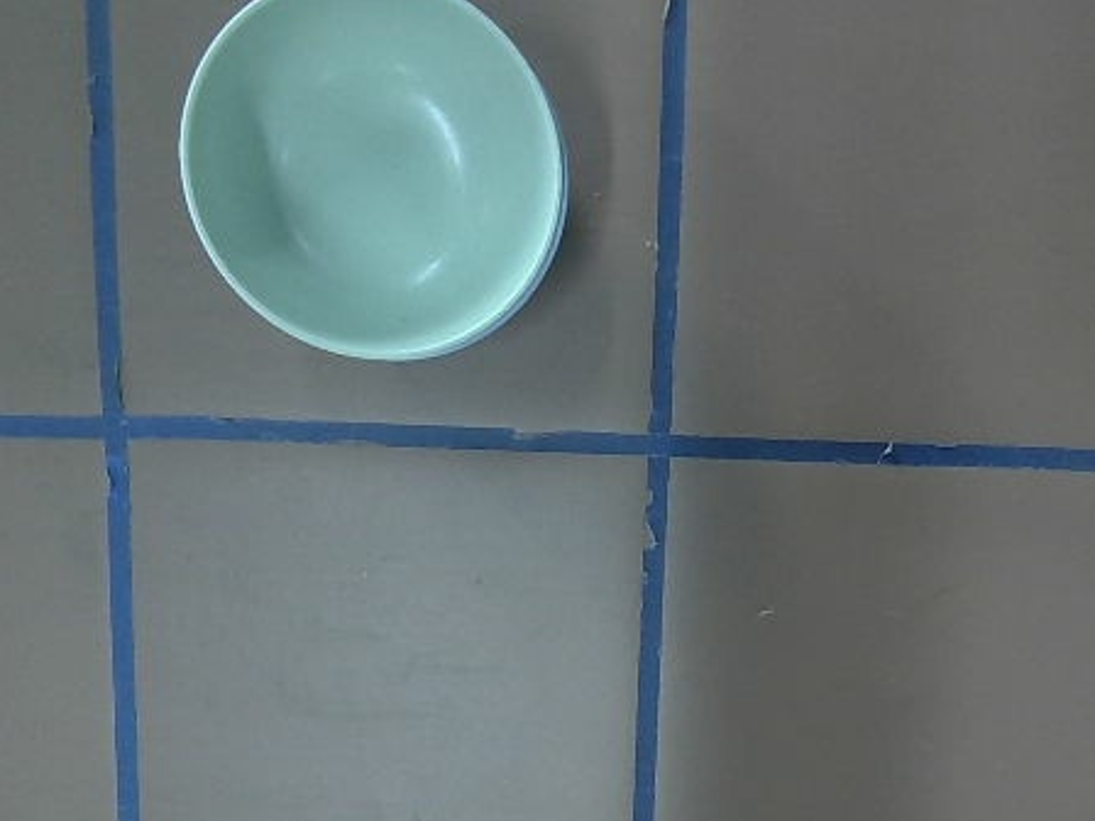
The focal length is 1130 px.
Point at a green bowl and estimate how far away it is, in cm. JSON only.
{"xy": [372, 196], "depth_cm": 47.1}
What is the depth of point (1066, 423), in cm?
50.0
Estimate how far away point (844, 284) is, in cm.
49.0
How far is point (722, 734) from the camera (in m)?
0.524
